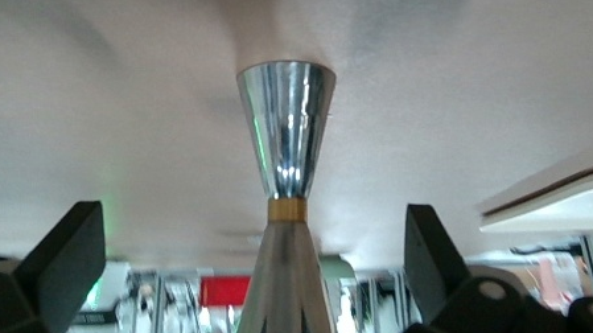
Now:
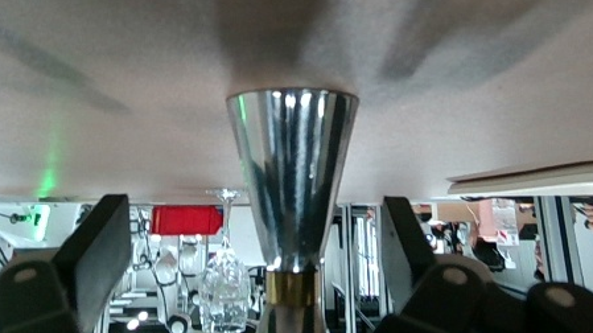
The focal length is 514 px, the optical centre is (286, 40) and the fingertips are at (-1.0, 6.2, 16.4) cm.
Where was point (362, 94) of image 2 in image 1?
[338, 70]
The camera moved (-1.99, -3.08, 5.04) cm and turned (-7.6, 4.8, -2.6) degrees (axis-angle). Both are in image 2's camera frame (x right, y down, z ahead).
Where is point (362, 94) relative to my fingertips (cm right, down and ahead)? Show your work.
Match in image 1: (338, 70)
Lens distortion: small
Corrected for the turn = (338, 70) rotated by (7.6, -4.8, 2.6) degrees = (295, 3)
Disparity in y = 3 − 94 = -91 px
Pixels from centre = 3 − 40 = -37 px
Depth = (focal length × move down − pixels from centre × move ahead) ÷ disparity = (514 × (-3.08) − (-37) × 5.04) ÷ (-91) = (-1583.12 − (-186.48)) ÷ (-91) = -1396.64 ÷ (-91) = 15.3 cm
Right of the camera = (x − centre x) × depth ÷ focal length = (362 − 286) × 15.3 ÷ 514 = 2.3 cm
Down from the camera = (y − centre y) × depth ÷ focal length = (94 − 40) × 15.3 ÷ 514 = 1.6 cm
Offset = (right, down, depth) − fingertips = (2.3, 1.6, 15.3) − (-1.0, 6.2, 16.4) = (3.3, -4.6, -1.1) cm
If I closed now, would that point be between the fingertips? no
